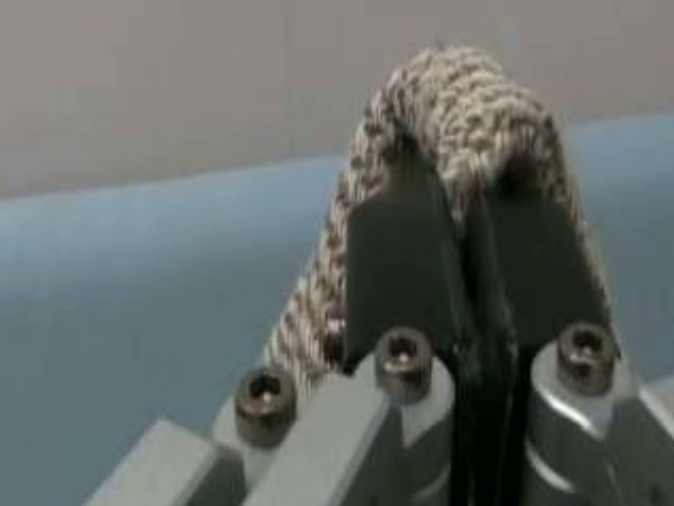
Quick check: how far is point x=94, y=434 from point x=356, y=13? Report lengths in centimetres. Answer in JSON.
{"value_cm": 37.0}
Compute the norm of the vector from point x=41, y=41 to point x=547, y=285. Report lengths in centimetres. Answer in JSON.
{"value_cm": 62.3}
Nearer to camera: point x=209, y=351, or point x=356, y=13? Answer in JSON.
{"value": "point x=209, y=351"}
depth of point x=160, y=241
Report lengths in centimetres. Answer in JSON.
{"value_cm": 54.2}
